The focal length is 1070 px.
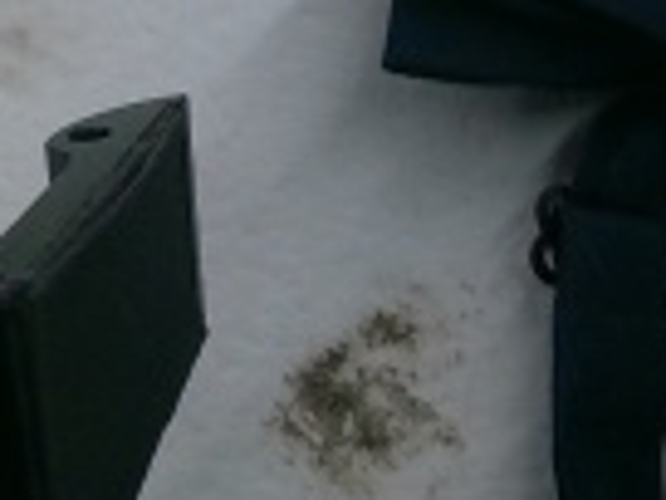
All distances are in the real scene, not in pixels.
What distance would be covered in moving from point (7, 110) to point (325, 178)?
0.160 feet

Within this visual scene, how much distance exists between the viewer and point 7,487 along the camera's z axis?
73 millimetres

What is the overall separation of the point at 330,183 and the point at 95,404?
0.075 m

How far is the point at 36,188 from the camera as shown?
0.511 ft

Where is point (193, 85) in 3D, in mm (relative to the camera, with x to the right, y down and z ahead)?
(-20, -24, 157)

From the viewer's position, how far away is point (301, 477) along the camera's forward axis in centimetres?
14.1

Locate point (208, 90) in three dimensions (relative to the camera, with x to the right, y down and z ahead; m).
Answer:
(-0.018, -0.023, 0.156)

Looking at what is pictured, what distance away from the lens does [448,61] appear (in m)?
0.131

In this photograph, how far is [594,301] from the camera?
0.132 metres

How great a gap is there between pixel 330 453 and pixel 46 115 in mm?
64

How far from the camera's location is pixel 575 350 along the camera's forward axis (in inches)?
5.21

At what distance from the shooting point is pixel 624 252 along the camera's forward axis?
0.133 metres

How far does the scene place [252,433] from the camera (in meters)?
0.143

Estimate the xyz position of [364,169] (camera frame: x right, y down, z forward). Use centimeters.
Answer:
(0.5, -1.2, 15.0)

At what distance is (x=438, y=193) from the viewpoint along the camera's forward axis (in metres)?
0.148
